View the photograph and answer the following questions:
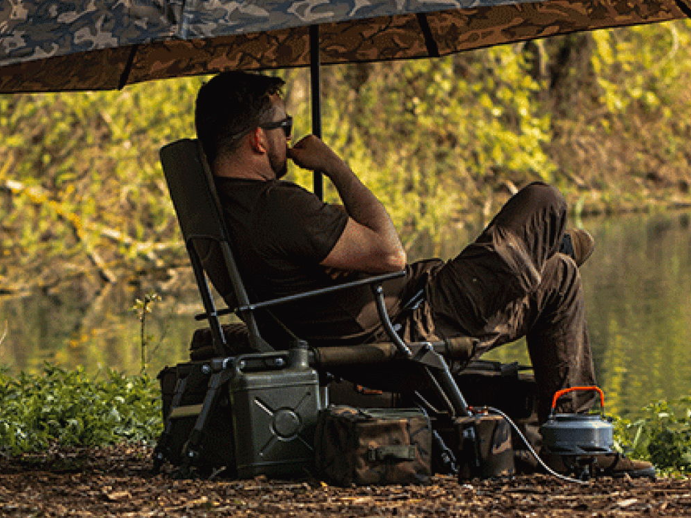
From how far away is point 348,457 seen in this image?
354 inches

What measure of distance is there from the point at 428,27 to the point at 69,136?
16086mm

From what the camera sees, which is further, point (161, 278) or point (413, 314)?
point (161, 278)

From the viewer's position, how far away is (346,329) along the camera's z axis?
9795mm

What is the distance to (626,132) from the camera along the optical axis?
146ft

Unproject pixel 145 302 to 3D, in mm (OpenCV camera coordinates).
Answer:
(-871, 189, 13715)

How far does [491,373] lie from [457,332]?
217 millimetres

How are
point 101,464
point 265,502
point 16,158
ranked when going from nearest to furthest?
point 265,502, point 101,464, point 16,158

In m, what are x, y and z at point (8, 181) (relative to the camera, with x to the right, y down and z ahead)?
(-2.80, -0.64, 26.15)

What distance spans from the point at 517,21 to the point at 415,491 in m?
3.38

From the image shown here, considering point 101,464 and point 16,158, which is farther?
point 16,158

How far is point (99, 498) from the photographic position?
8.99 meters

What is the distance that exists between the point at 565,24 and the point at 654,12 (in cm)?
34

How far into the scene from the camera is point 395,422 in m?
9.05

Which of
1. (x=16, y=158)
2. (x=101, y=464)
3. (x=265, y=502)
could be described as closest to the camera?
(x=265, y=502)

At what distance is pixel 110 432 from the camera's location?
12286mm

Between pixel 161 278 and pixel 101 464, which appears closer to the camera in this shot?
pixel 101 464

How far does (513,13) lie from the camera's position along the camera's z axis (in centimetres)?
1185

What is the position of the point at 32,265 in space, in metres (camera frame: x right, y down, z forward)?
(-2.76, 0.06, 27.86)

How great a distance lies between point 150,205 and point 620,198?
15.8 m

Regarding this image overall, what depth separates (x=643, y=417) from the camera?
1485cm

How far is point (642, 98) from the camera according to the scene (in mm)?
39295

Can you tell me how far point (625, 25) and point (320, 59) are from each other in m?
1.19
